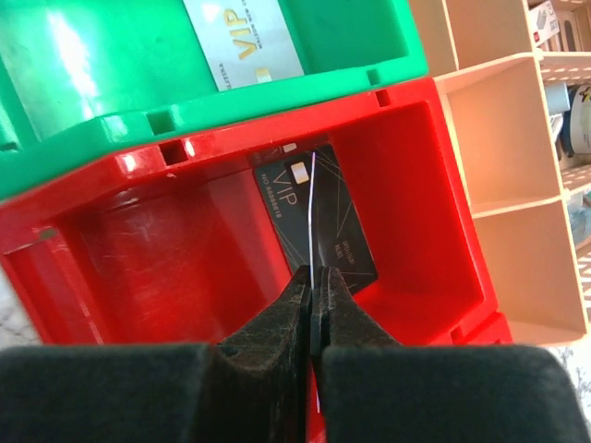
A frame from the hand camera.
Which is the more faraway one, the pale card near x=242, y=41 or the green bin near x=80, y=111?
the pale card
Along the viewing direction, how far away is the spot at pixel x=149, y=221? Measure in millimetres.
approximately 192 mm
What's the as-the-crow-flies distance from the green bin near x=80, y=111 to the pale card near x=242, y=41? Measure in millimetres.
approximately 86 mm
Nearer to camera: the spot at pixel x=526, y=77, or the spot at pixel x=121, y=125?
the spot at pixel x=121, y=125
Looking at this photo, what's the depth of the spot at pixel x=355, y=197? Measure in millimetres.
approximately 239 mm
the spot at pixel x=1, y=91 further from lens than the spot at pixel x=105, y=96
Return a boolean.
false
Range to the spot at pixel x=105, y=157? Measure in millimetres.
approximately 119 mm
